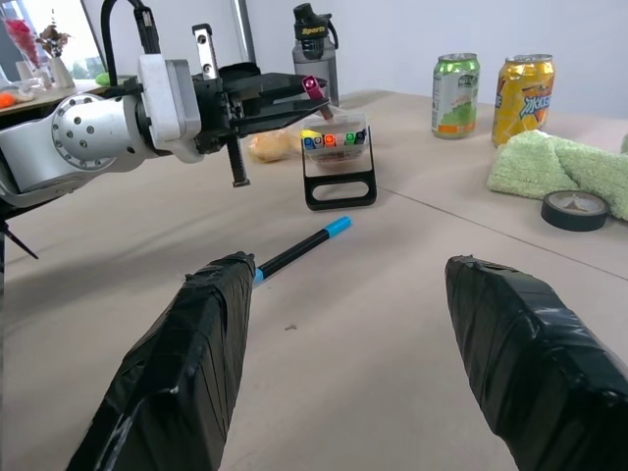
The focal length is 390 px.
* **the point at (290, 149)/the pen holder at (338, 163) farther from lens:** point at (290, 149)
* **lens-to-point at (175, 111) distance (mm):** 240
* **depth at the point at (295, 209) (mm):** 429
* **the point at (454, 448) camera depth (mm):** 186
